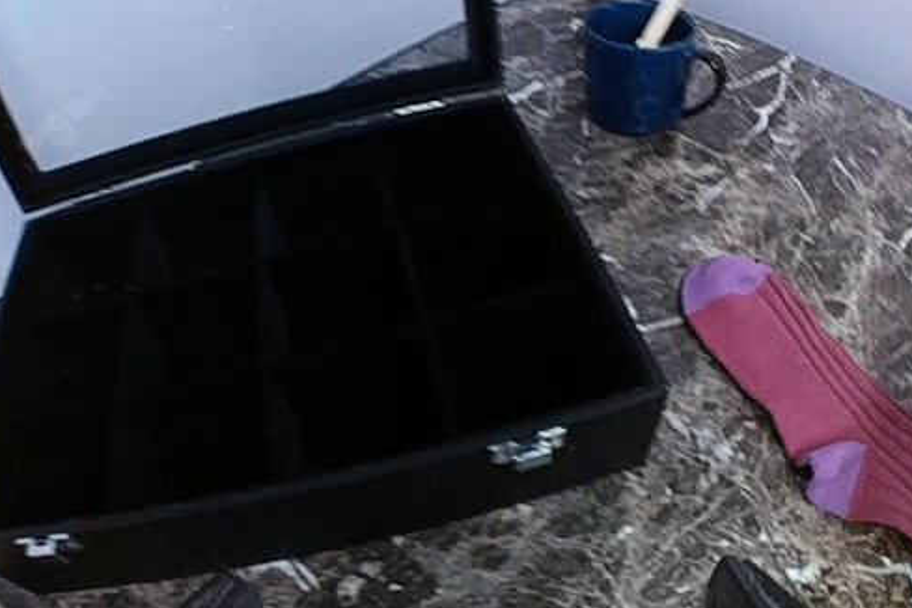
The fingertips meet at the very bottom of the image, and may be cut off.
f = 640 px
<question>What advance is still needed to bring the fingertips level with the pink sock seen at (886, 470) in cm?</question>
<answer>Approximately 15.2 centimeters.</answer>
<question>To get my fingers lined up with the pink sock seen at (886, 470), which way and how far do I move sideways in cm?</question>
<answer>Right: 22.0 centimeters.</answer>
